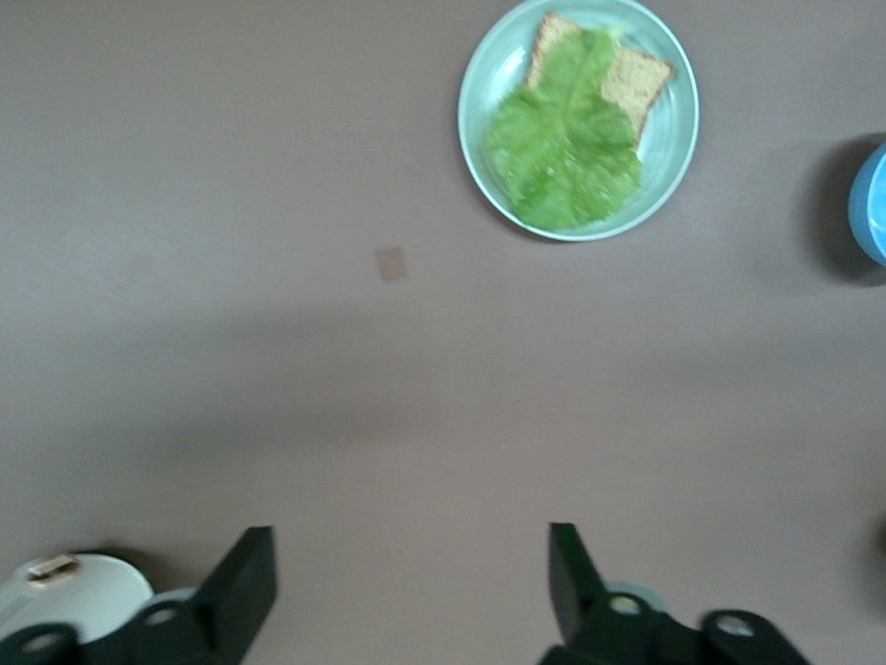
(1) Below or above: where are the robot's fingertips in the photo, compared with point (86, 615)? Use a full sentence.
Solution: In the photo, the robot's fingertips are above point (86, 615).
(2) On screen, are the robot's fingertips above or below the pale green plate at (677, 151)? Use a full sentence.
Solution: The robot's fingertips appear below the pale green plate at (677, 151) in the image.
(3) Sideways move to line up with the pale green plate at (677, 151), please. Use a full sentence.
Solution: Lining my fingers up with the pale green plate at (677, 151) takes a sideways move of 8.1 in to the right.
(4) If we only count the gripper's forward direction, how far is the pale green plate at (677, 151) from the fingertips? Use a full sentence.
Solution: The approach-axis offset between the TCP and the pale green plate at (677, 151) is 12.2 in.
